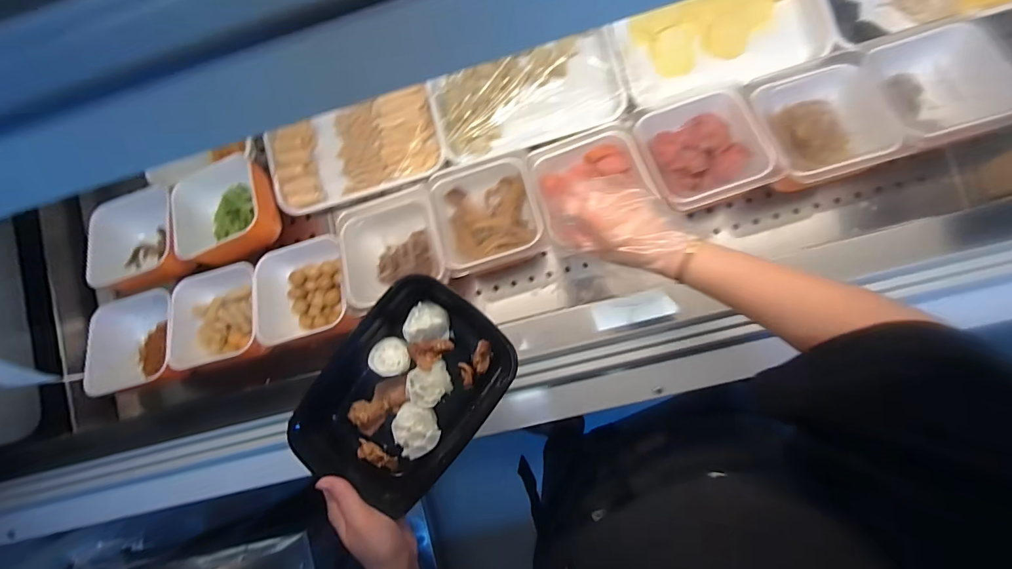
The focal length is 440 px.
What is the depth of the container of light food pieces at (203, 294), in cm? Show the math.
Opposite edges: (211, 270), (211, 364)
Physical span: about 15.3 cm
Span in pixels = 364 - 270 = 94 px
Depth = focal length * physical span / span in pixels = 440 * 15.3 / 94 = 71.6 cm
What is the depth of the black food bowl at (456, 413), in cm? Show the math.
Opposite edges: (456, 293), (316, 478)
Physical span: about 21.9 cm
Span in pixels = sqrt((456 - 316)^2 + (478 - 293)^2) = 232 px
Depth = focal length * physical span / span in pixels = 440 * 21.9 / 232 = 41.5 cm
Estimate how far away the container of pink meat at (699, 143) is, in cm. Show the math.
Opposite edges: (648, 170), (758, 129)
Physical span: about 16.5 cm
Span in pixels = sqrt((758 - 648)^2 + (170 - 129)^2) = 117 px
Depth = focal length * physical span / span in pixels = 440 * 16.5 / 117 = 62.1 cm
